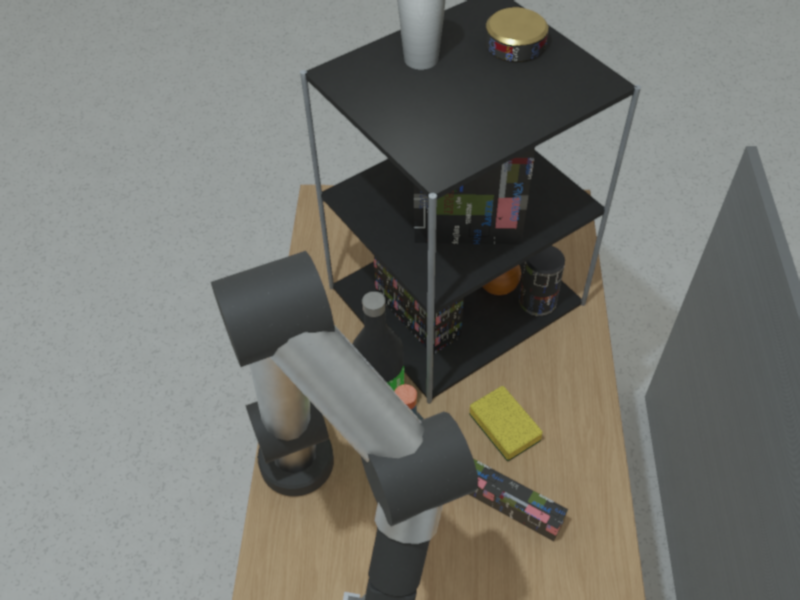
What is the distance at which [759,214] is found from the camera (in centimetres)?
150.8

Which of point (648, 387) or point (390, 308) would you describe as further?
point (648, 387)

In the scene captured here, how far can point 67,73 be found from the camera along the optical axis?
126.91 inches

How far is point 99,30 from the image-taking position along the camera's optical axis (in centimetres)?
339.2

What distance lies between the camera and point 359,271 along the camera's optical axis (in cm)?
154.0

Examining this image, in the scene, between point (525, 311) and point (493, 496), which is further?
point (525, 311)

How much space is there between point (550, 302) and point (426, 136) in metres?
0.484

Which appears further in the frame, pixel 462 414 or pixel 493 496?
pixel 462 414

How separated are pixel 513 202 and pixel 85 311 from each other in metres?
1.730

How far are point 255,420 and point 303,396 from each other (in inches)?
6.79

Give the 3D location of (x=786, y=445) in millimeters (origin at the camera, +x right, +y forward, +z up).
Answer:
(631, 1371, -238)

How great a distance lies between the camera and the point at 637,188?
2786 mm

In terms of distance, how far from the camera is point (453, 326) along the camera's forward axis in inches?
55.18

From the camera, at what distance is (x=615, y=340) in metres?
2.412

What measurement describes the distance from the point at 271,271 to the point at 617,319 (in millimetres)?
1833

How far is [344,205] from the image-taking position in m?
1.320

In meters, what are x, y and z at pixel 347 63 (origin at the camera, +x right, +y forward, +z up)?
(-0.073, 1.164, 0.328)

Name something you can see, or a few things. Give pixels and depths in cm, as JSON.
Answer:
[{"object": "can", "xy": [542, 281], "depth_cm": 139.0}, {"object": "sponge", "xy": [505, 423], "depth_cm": 131.7}]
